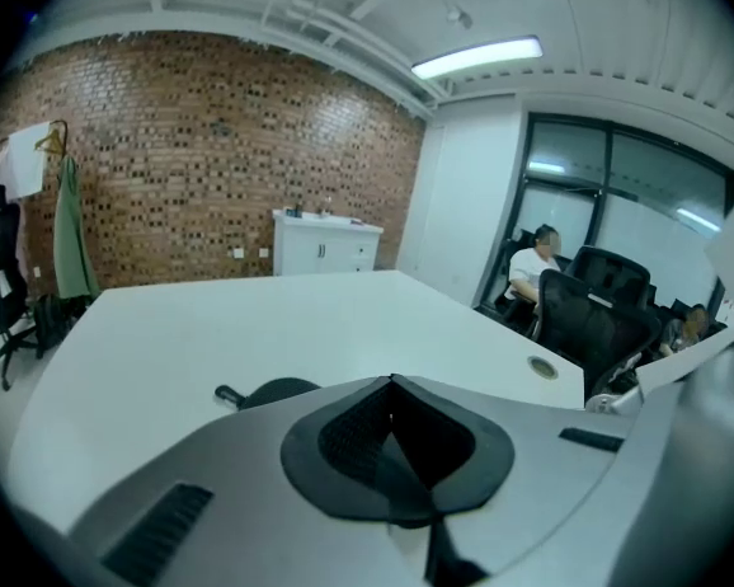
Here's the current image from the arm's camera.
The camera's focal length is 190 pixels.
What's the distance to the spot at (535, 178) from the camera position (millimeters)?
1543
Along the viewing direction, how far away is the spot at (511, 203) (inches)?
69.4
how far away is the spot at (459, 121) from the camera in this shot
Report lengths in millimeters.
1813
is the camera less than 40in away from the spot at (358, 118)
No
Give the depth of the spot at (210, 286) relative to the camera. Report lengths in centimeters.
34.5
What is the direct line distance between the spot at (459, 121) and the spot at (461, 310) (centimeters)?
282.5
